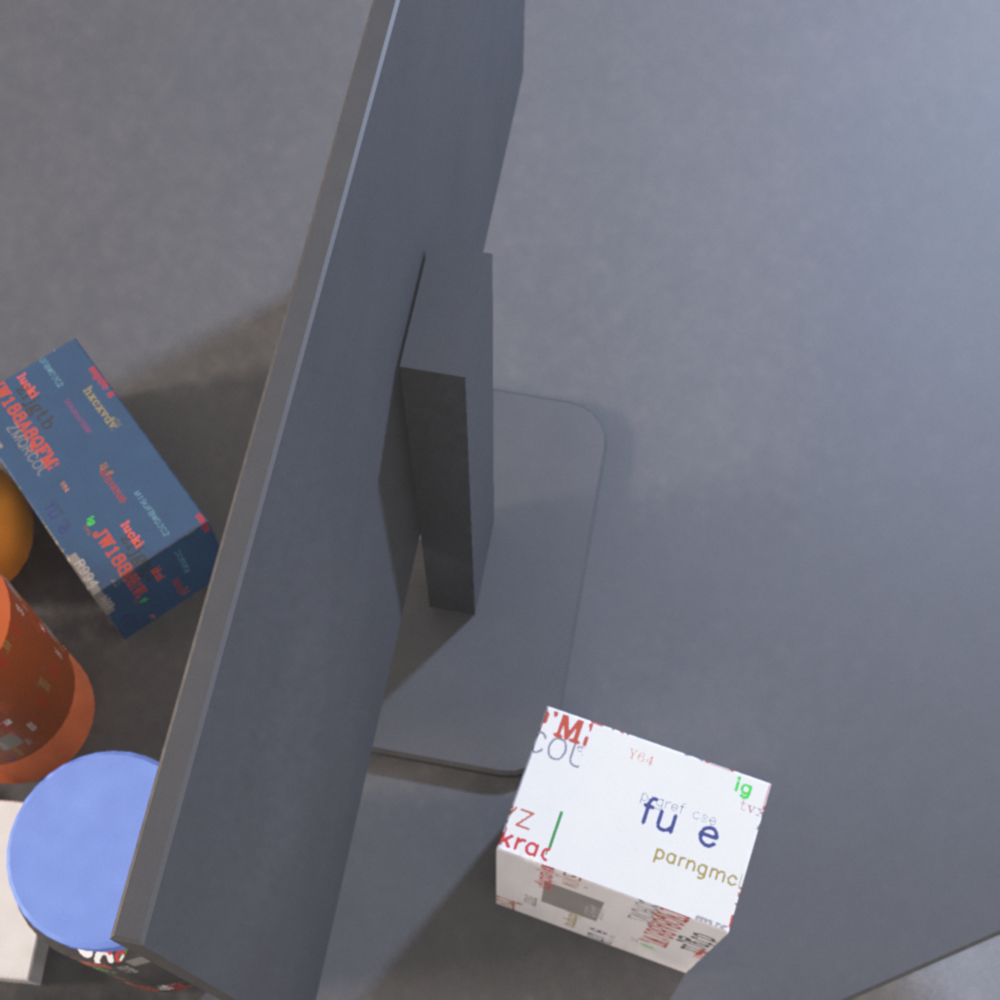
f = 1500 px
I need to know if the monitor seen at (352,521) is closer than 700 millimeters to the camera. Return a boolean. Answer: True
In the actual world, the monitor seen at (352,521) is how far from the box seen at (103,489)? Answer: 287 millimeters.
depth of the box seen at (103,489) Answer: 767 millimeters.
